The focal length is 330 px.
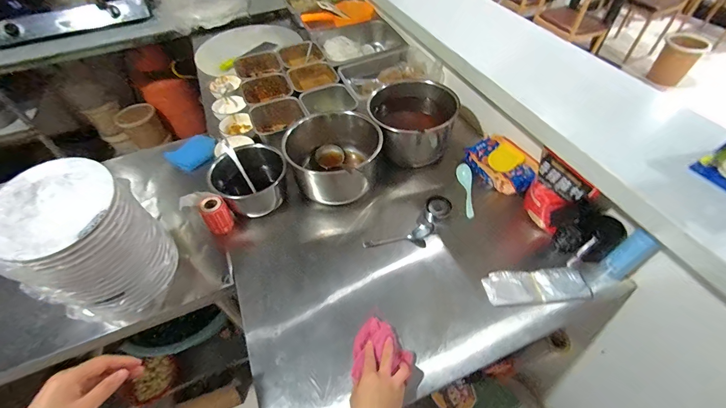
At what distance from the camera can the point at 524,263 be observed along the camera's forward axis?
848 millimetres

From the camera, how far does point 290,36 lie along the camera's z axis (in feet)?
5.654

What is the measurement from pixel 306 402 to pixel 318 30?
1387 mm

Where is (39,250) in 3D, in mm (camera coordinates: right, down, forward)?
(-491, 71, 495)

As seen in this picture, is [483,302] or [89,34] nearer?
[483,302]

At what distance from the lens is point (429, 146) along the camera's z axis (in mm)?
917

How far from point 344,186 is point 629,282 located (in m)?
0.707

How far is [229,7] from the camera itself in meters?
1.689

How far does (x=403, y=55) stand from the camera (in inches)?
48.78

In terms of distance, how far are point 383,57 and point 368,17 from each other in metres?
0.354

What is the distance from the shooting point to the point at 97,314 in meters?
0.624

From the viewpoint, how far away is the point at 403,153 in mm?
927

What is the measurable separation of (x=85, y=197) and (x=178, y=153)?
50.3 centimetres

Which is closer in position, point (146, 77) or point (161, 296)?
point (161, 296)

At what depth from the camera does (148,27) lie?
1.584 m

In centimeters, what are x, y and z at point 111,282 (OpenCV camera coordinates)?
(-45.7, 14.3, 59.4)

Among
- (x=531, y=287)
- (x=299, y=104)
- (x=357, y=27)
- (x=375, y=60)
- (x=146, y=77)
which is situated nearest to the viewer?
(x=531, y=287)

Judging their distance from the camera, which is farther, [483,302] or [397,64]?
[397,64]

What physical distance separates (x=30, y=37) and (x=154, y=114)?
24.31 inches

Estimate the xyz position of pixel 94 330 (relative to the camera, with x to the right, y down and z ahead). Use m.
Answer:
(-0.566, 0.266, 0.688)

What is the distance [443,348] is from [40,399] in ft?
1.968

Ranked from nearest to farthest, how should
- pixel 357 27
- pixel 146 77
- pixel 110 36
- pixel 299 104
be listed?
pixel 299 104 → pixel 357 27 → pixel 110 36 → pixel 146 77

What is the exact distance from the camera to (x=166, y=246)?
694 millimetres
